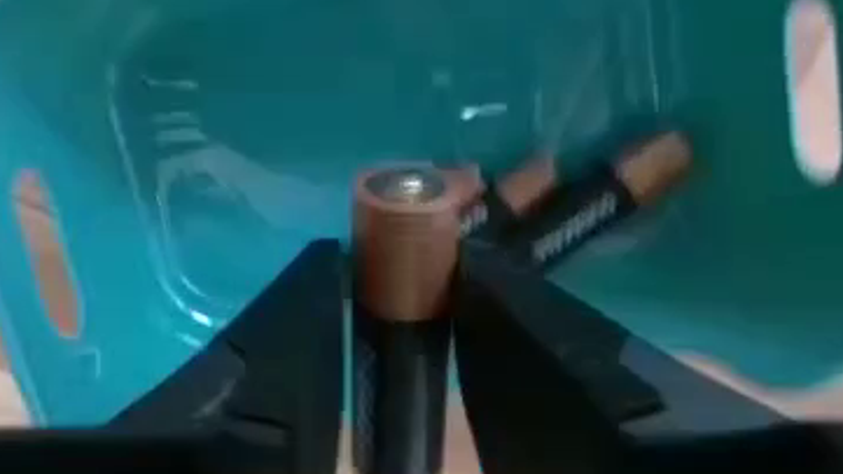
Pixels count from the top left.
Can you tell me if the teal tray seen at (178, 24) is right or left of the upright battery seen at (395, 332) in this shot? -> Left
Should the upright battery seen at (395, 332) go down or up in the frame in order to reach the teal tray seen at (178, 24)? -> Up
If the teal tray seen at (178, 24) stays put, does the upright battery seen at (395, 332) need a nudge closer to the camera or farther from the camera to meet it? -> Farther
